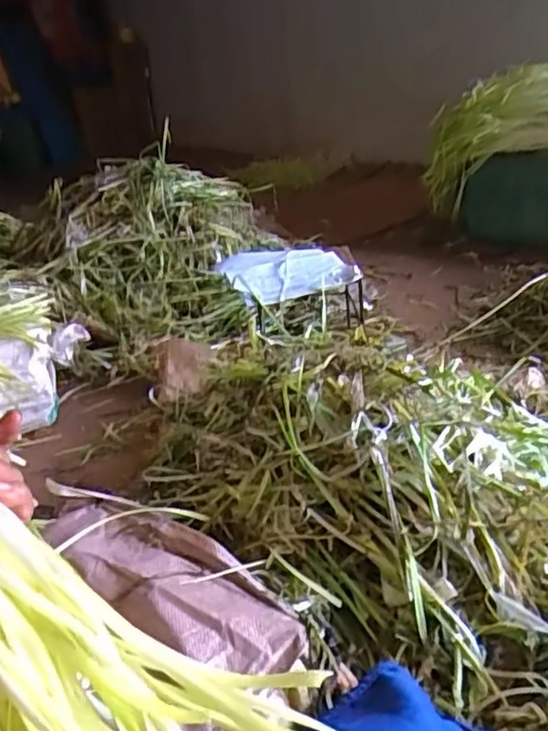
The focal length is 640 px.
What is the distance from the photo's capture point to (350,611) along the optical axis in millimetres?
788

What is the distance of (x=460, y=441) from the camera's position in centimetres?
90.5

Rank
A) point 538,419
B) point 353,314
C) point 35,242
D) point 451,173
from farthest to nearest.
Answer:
point 451,173 > point 35,242 > point 353,314 > point 538,419

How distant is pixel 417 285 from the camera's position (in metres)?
1.966

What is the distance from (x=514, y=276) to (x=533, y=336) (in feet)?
1.397

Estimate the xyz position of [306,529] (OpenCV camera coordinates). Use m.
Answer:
(0.043, 0.218, 0.851)

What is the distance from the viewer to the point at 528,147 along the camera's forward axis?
6.720ft

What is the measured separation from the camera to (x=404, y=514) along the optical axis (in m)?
0.834

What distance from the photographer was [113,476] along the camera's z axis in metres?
1.165

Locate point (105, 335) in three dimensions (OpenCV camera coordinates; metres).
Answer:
(-0.425, -0.076, 1.609)

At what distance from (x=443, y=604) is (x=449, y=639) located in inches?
1.61

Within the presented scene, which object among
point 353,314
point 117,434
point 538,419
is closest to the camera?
point 538,419

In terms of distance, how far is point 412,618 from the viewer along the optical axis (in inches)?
30.18

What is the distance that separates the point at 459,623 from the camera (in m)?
0.754

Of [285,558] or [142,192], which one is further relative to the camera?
[142,192]

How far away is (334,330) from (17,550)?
1321 millimetres

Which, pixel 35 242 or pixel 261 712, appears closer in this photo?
pixel 261 712

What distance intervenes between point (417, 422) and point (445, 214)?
1561 mm

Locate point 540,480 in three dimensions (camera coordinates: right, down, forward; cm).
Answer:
(38.1, 16.4, 91.4)

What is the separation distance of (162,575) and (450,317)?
1.163m

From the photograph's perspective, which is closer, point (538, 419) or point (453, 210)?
point (538, 419)

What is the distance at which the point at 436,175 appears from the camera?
2219 mm

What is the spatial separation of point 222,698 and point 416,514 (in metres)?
0.597
